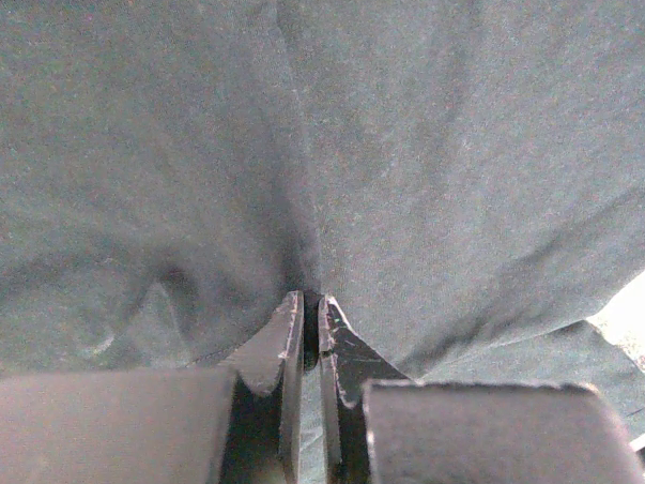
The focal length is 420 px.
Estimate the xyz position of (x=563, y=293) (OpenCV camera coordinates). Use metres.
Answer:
(0.128, 0.028, 0.220)

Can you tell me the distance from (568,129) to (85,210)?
214mm

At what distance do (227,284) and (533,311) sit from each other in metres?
0.161

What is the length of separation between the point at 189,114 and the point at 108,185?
0.147ft

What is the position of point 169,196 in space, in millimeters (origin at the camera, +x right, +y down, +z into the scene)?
(-65, -19, 176)

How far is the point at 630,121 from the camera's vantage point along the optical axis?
0.191 metres

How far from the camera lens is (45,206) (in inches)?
6.64

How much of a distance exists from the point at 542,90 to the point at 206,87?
14.2 cm

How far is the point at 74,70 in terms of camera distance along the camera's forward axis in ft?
0.503

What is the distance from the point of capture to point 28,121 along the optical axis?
0.511ft

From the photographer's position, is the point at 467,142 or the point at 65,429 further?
the point at 467,142

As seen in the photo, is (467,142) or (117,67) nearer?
(117,67)

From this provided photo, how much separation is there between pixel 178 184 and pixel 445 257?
129 mm

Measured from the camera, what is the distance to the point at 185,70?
0.162 meters

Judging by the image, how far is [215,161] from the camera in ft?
0.577

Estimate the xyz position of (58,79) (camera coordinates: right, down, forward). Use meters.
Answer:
(-0.098, -0.060, 0.153)

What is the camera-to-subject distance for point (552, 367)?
240 millimetres

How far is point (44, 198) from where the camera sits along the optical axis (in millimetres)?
167

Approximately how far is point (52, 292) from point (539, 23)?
0.779ft

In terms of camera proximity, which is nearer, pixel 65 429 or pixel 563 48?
pixel 65 429

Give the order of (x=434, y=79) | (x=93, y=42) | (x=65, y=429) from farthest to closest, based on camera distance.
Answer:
(x=434, y=79)
(x=93, y=42)
(x=65, y=429)

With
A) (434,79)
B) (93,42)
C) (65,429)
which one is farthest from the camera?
(434,79)

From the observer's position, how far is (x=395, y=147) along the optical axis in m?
0.187
